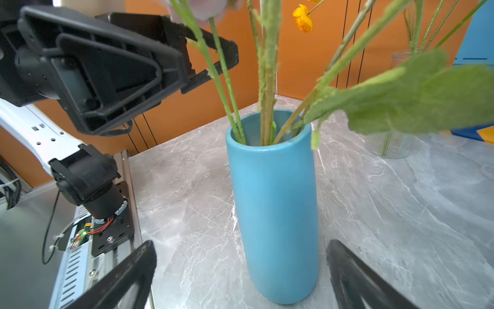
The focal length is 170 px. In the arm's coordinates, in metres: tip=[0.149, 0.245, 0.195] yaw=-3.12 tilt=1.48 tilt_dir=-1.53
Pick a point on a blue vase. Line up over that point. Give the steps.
Blue vase: at (275, 208)
Spot straight below the gripper: below the image
Gap right in the image ≈ 0.026 m
Gap up in the image ≈ 0.040 m
Image right, in the arm's axes = (cos(yaw), sin(yaw)) = (cos(-3.12), sin(-3.12)) = (-1.000, -0.022)
Image up, in the arm's axes = (-sin(yaw), cos(yaw)) = (0.022, -1.000)
Move = gap right × image right + gap up × image up = 0.026 × (-1.000, -0.022) + 0.040 × (0.022, -1.000) = (-0.025, -0.041) m
New position = tip + move = (0.149, 0.245) + (-0.025, -0.041) = (0.124, 0.204) m
Distance to move = √((-0.025)² + (-0.041)²) = 0.048 m
Lined up already (within 0.02 m)? 0.048 ≥ 0.02, so no
